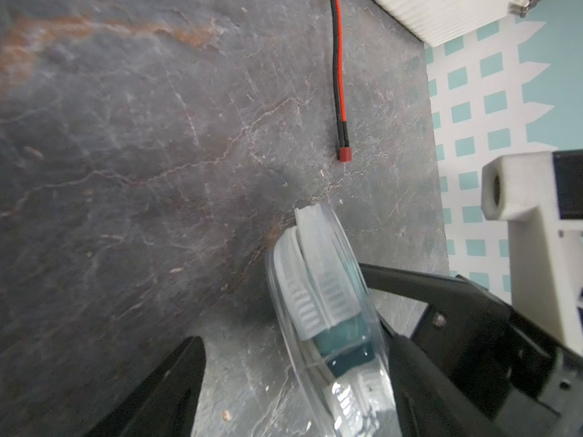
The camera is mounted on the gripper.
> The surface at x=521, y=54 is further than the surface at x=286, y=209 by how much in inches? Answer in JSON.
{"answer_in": 9.4}
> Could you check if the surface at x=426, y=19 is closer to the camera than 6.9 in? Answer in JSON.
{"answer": false}
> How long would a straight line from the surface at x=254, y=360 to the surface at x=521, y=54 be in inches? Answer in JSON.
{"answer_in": 22.4}
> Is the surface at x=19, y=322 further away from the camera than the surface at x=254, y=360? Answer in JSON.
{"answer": false}
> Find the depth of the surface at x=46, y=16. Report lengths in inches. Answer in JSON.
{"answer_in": 3.0}
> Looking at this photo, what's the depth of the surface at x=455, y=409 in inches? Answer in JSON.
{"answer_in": 2.5}
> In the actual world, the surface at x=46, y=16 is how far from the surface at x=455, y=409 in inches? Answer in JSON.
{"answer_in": 6.3}
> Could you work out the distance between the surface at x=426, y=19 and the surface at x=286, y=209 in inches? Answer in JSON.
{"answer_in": 14.1}
